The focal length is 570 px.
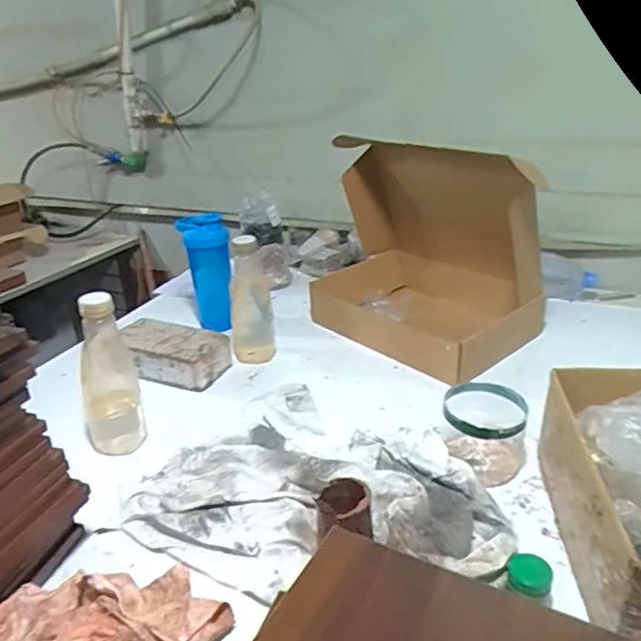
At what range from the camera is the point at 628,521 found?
53.4 cm

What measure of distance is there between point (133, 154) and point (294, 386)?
3.750 ft

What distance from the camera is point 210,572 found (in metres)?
0.623

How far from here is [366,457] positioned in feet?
2.435

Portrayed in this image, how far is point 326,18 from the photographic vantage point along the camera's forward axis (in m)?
1.253

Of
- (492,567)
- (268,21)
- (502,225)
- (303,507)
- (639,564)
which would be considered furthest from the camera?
(268,21)

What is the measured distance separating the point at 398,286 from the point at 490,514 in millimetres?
704

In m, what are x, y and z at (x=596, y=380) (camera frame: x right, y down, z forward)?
(0.348, 0.075, 0.719)

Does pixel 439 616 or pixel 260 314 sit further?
pixel 260 314

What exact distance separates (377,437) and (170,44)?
1134 millimetres

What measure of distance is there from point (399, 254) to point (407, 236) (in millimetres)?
60

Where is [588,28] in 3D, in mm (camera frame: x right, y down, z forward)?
(650, -707, 1383)

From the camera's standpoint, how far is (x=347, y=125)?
1.444m

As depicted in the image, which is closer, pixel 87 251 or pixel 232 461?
pixel 232 461

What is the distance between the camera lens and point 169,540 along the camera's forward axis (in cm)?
66.1

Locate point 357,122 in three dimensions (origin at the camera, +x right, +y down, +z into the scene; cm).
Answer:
(9.3, -50.0, 143.9)

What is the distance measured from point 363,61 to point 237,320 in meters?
0.723

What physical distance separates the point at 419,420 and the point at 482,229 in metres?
0.370

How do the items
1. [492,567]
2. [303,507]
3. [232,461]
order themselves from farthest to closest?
1. [232,461]
2. [303,507]
3. [492,567]

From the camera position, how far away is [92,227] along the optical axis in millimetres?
2081

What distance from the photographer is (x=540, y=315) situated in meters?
1.056

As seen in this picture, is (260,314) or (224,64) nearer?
(260,314)

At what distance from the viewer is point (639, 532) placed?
1.736 ft
